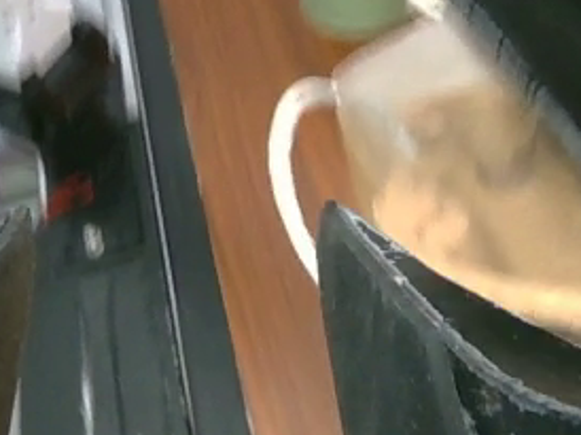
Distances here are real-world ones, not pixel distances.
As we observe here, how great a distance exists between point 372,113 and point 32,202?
1.370 ft

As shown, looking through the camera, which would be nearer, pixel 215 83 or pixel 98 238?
pixel 98 238

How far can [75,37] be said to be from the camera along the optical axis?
0.52m

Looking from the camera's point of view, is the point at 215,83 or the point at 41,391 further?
the point at 215,83

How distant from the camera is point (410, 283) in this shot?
0.354 ft

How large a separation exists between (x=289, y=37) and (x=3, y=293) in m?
0.58

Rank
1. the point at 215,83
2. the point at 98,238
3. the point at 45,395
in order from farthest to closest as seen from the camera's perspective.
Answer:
the point at 215,83
the point at 98,238
the point at 45,395

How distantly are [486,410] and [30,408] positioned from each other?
1.695 ft

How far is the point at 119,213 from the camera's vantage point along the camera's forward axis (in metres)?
0.61

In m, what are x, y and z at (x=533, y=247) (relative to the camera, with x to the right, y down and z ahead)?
(0.055, 0.006, 0.203)

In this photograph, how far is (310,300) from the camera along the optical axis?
555 millimetres

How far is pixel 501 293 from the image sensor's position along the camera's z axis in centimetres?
19.1

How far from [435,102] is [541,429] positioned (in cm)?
21.9

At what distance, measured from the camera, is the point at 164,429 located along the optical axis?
525 mm

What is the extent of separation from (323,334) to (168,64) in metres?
0.28

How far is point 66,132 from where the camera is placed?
57.4cm

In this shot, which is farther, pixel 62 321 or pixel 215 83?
pixel 215 83

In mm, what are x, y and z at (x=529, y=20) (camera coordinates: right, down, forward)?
(50, -42, 178)

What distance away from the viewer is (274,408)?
0.52m

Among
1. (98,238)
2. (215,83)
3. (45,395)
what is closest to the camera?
(45,395)

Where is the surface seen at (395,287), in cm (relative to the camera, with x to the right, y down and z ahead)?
(1.3, 0.8, 10.7)

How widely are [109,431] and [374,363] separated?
45.0cm

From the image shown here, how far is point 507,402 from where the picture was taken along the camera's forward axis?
0.07m
